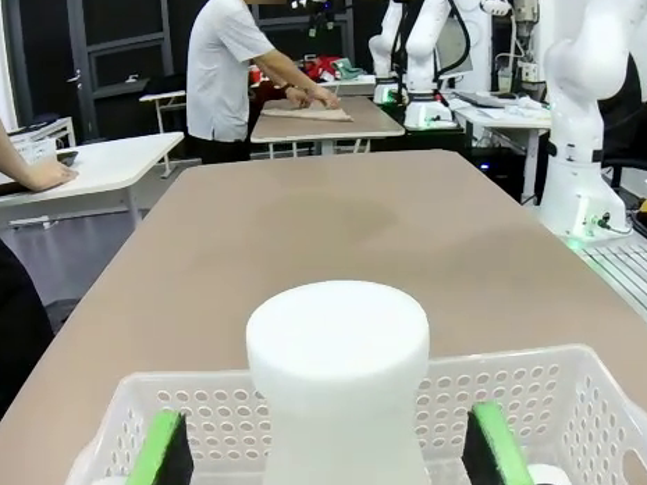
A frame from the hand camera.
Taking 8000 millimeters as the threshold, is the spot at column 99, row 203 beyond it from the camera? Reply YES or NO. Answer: NO.
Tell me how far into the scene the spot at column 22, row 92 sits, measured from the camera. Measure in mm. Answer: Around 4497 millimeters.
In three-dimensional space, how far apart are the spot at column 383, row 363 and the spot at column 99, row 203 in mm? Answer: Around 3588 millimeters.
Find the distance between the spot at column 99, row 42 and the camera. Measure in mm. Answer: Around 4443 millimeters.
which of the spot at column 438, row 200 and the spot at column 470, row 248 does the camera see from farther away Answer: The spot at column 438, row 200.
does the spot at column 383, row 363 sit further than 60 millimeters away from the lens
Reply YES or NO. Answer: YES.
